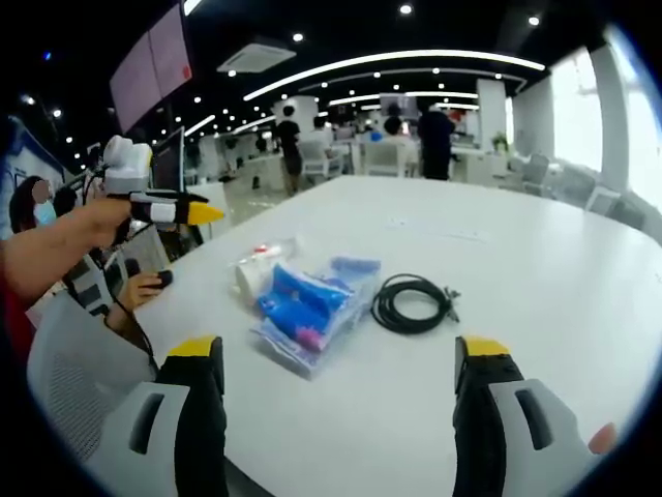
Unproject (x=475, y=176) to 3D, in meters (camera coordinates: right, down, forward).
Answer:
(1.920, -0.931, 2.476)

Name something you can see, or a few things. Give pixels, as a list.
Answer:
- coiled black cable [412,301]

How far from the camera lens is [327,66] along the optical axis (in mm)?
3410

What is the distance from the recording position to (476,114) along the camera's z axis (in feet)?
13.248

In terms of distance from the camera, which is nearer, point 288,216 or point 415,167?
point 288,216

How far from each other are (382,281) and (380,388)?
0.196 metres

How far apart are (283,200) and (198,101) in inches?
138.88

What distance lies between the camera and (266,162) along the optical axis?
14.973 ft

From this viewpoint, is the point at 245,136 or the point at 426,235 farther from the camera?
the point at 245,136

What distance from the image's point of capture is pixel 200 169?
4.764 m

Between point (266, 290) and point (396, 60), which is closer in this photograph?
point (266, 290)

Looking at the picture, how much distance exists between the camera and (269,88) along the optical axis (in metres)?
4.147

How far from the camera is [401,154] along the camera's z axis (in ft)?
7.617

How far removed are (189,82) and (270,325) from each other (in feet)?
16.542

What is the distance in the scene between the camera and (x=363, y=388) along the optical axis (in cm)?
20.1

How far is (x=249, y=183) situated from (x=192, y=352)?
18.127 feet

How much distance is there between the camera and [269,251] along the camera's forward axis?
40.0cm

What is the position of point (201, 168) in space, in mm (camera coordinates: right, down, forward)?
(-3552, -2008, 4766)
